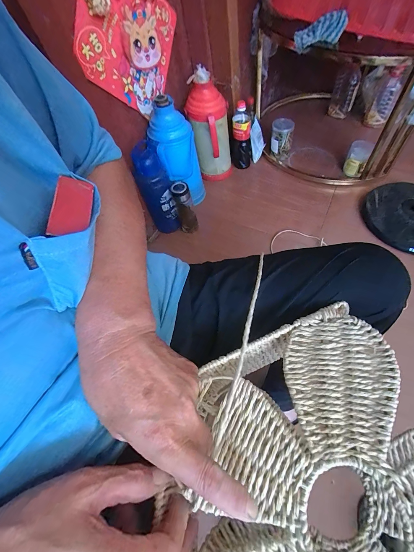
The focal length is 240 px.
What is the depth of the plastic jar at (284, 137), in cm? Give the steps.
Opposite edges: (285, 118), (278, 160)
True span ~ 20.2 cm
Span in the image = sqrt((285 - 278)**2 + (160 - 118)**2) = 43 px
Depth = focal length * true span / span in the image = 240 * 20.2 / 43 = 112.7 cm
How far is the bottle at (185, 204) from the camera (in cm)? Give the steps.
Opposite edges: (176, 181), (192, 233)
True span ~ 19.8 cm
Span in the image = sqrt((192 - 176)**2 + (233 - 181)**2) = 54 px
Depth = focal length * true span / span in the image = 240 * 19.8 / 54 = 88.0 cm
